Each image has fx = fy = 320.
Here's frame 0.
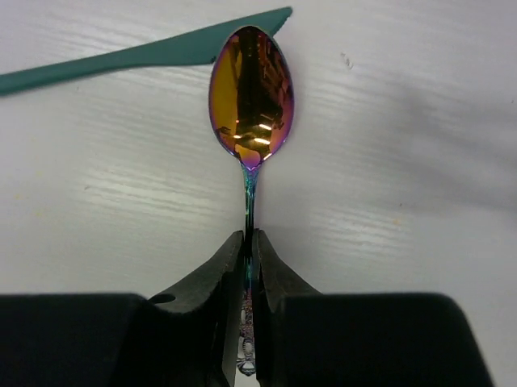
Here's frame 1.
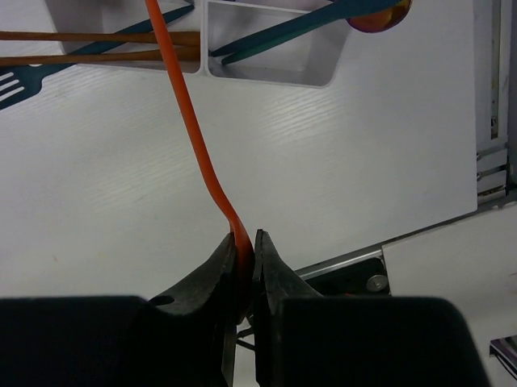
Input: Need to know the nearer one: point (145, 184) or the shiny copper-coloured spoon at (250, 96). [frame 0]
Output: The shiny copper-coloured spoon at (250, 96) is in front.
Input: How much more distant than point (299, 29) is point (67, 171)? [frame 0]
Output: Just about 0.9 inches.
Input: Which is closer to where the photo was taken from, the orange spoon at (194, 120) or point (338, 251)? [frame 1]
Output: The orange spoon at (194, 120) is closest.
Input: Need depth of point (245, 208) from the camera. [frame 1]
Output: The depth is 14.6 inches.
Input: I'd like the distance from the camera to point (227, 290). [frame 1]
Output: Estimated at 3.2 inches.
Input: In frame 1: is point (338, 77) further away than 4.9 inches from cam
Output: yep
